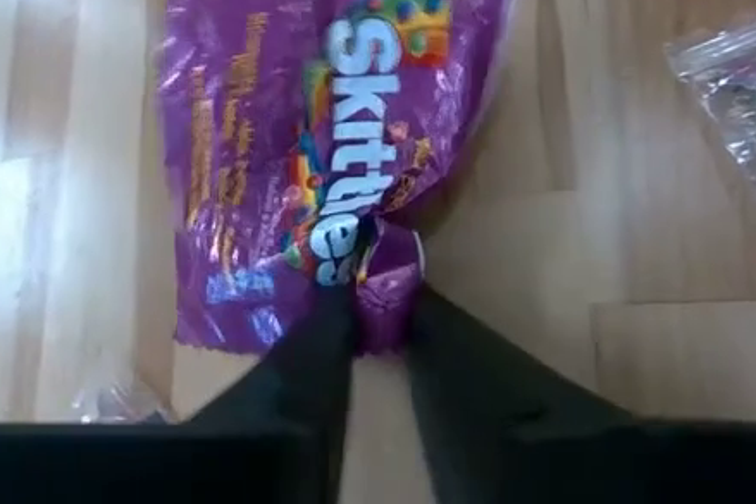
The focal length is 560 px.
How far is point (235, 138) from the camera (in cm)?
10.9
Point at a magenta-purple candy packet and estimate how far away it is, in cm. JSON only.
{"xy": [322, 81], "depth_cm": 10.4}
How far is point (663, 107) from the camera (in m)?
0.097
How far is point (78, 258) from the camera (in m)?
0.146
